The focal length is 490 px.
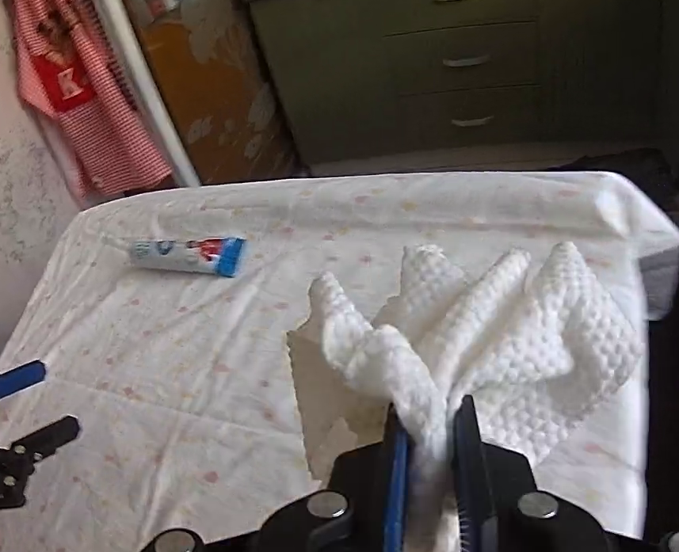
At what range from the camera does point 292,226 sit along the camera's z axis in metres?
0.431

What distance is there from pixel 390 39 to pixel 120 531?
144.4cm

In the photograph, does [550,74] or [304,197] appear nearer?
[304,197]

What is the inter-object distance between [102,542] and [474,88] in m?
1.508

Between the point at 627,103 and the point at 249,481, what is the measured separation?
157.3 cm

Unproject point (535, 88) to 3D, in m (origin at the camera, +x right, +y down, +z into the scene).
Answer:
(0.595, -0.603, 1.365)

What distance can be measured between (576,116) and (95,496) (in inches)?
63.05

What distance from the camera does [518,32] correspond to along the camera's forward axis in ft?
4.092

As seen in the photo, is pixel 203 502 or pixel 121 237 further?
pixel 121 237

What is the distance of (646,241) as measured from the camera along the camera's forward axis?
0.380 meters

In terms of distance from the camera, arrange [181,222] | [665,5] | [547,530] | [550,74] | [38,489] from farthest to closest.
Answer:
[550,74] → [665,5] → [181,222] → [38,489] → [547,530]

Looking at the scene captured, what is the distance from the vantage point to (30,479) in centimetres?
32.4

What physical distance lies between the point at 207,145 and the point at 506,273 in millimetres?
1223

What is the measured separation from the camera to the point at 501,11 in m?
1.215

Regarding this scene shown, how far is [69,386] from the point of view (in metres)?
0.386

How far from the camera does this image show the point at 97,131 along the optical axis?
1051 millimetres

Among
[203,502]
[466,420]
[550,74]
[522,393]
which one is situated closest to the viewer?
[466,420]

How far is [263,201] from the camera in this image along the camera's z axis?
0.445 meters

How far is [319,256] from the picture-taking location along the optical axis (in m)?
0.403

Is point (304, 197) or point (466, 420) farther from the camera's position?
point (304, 197)

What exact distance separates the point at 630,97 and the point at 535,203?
1.321m

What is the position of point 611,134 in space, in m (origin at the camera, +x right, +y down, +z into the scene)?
(0.894, -0.493, 1.402)

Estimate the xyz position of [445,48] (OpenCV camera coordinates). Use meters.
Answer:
(0.300, -0.700, 1.348)
